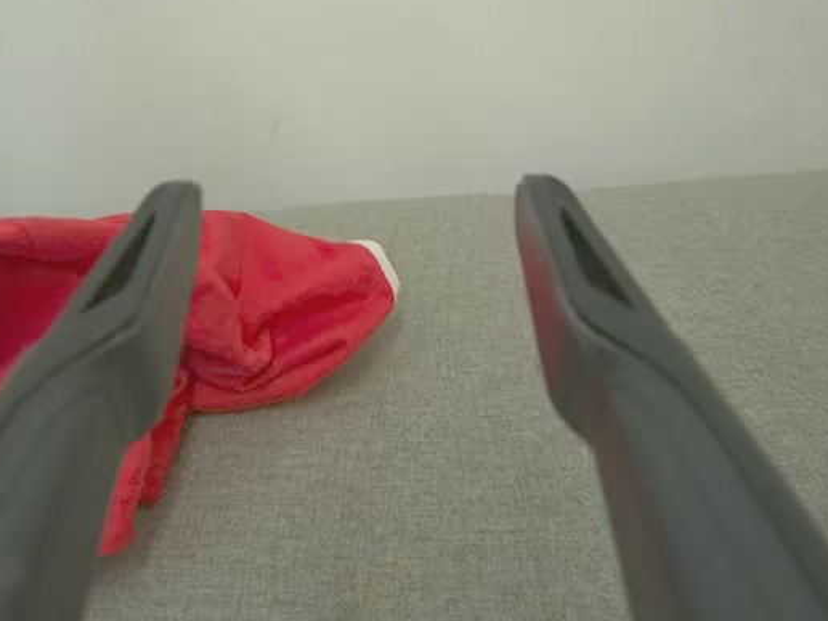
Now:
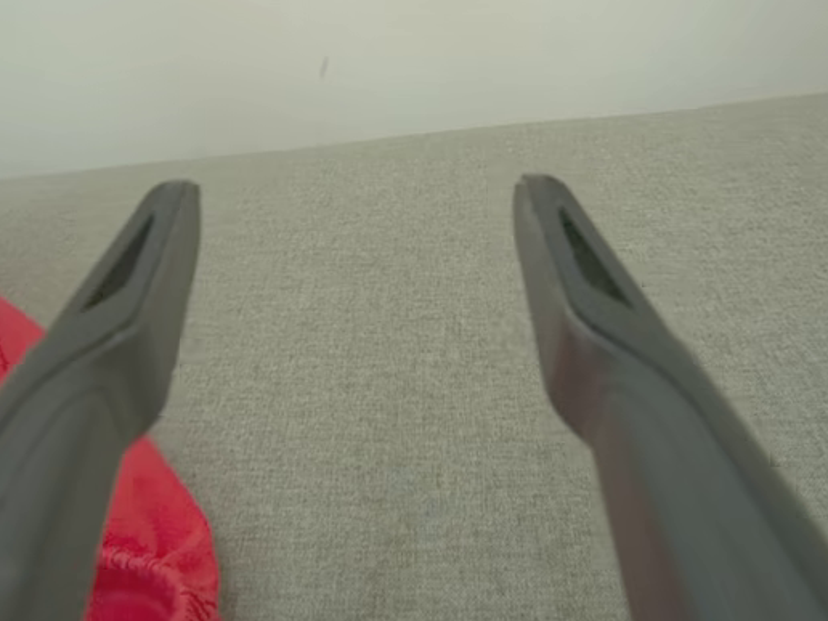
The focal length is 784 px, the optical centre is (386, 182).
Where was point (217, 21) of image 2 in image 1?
[166, 79]
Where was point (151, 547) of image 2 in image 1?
out of view
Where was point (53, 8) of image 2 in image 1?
[0, 60]
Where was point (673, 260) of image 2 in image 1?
hidden
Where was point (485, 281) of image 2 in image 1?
[414, 365]
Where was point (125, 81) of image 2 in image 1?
[71, 134]
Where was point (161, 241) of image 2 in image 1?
on the gripper
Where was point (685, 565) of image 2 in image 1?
on the gripper
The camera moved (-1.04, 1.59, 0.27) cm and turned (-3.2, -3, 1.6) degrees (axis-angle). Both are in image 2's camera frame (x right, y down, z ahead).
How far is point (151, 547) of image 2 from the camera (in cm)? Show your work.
In image 1: out of view, so can't triangulate
Estimated depth ≈ 20.7 cm
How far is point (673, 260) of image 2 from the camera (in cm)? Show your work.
In image 1: hidden, so can't triangulate
Estimated depth ≈ 31.4 cm
